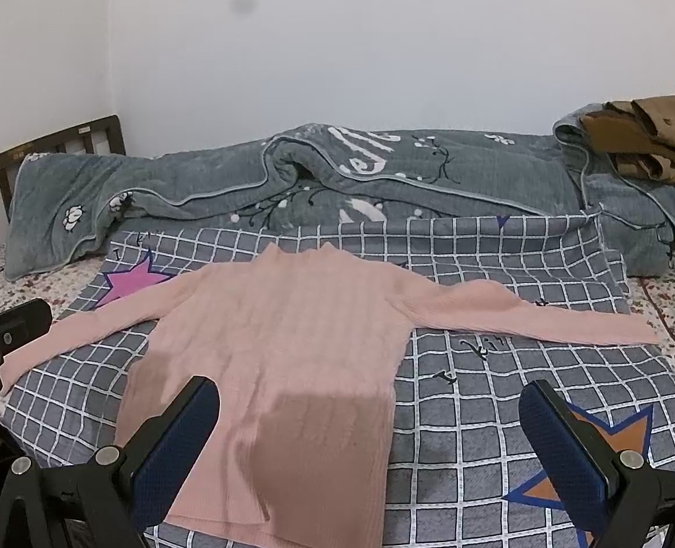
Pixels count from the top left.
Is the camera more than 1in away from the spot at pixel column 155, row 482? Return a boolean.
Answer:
true
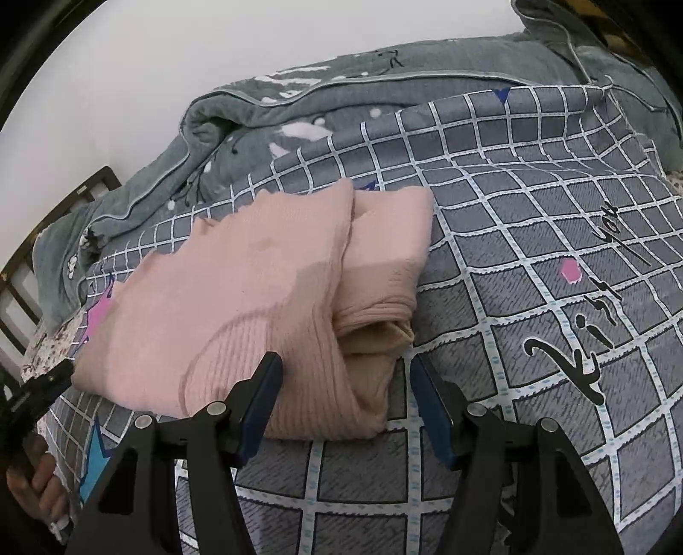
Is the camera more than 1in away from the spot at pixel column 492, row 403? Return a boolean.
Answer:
true
